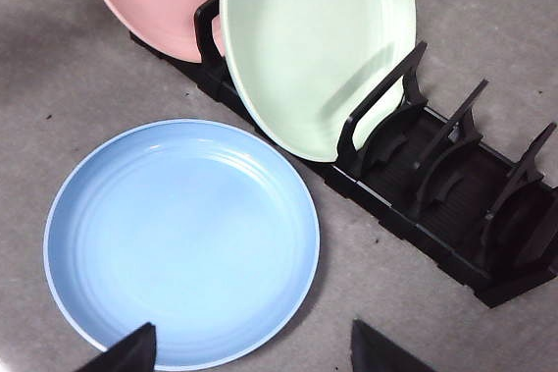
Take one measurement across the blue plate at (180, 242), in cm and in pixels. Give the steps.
True size ≈ 19.9 cm
Edge pixels: (55, 198), (308, 289)
Apparent size = √((308 − 55)² + (289 − 198)²) = 269 px
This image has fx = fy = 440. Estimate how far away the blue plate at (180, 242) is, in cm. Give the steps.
Depth = focal length × true size / apparent size = 440 × 19.9 / 269 = 32.6 cm
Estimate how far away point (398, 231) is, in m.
0.356
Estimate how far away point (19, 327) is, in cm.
31.8
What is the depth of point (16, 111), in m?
0.392
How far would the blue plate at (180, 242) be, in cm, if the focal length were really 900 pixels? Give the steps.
Depth = focal length × true size / apparent size = 900 × 19.9 / 269 = 66.6 cm
